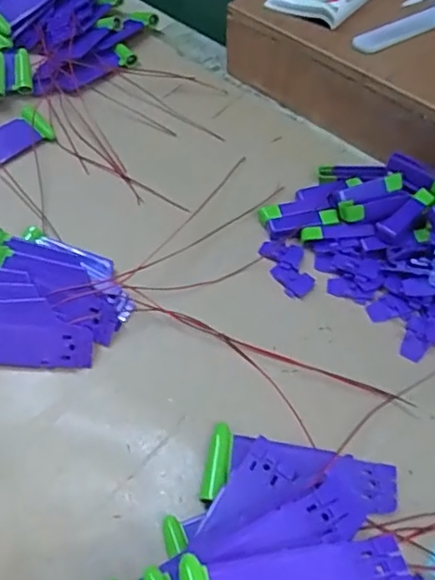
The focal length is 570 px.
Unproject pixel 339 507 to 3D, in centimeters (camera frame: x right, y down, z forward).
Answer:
(5.1, 9.2, 25.2)

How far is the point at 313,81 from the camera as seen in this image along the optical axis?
39.7 centimetres

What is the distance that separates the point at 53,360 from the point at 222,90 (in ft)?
0.823

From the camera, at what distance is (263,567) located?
0.223 meters

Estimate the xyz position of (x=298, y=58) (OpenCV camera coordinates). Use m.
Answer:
(0.057, -0.162, 0.391)

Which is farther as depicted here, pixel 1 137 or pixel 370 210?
pixel 1 137

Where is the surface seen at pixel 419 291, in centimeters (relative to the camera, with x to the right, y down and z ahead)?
(11.3, 0.0, 32.7)

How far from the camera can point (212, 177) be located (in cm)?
38.4

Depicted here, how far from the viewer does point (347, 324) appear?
1.093ft

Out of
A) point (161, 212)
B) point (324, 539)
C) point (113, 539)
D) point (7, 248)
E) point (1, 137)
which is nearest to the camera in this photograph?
point (324, 539)

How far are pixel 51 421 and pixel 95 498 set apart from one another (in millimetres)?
47

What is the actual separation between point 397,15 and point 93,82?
23.3 cm

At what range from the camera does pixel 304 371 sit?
317 millimetres

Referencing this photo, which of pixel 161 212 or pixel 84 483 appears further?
pixel 161 212

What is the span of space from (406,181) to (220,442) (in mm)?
202

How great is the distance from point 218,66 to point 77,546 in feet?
1.212

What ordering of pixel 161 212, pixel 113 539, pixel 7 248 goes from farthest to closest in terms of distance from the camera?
pixel 161 212 → pixel 7 248 → pixel 113 539

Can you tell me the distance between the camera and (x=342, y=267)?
0.343 metres

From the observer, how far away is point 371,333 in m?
0.330

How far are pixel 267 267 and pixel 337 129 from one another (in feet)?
0.431

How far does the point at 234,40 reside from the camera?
1.417 feet

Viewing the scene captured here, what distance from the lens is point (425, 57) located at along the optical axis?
0.371 metres

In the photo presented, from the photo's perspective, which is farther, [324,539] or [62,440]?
[62,440]
